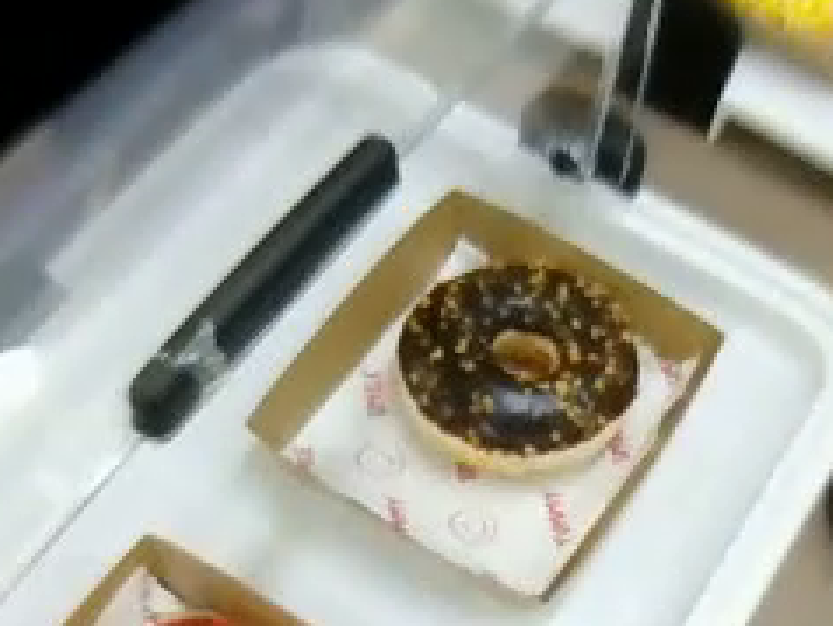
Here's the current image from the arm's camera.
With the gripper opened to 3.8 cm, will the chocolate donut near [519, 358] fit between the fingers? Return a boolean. False
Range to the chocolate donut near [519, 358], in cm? About 49.2 cm.
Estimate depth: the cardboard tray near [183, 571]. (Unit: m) About 0.435 m.
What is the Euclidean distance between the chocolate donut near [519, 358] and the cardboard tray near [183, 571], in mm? About 155 mm.
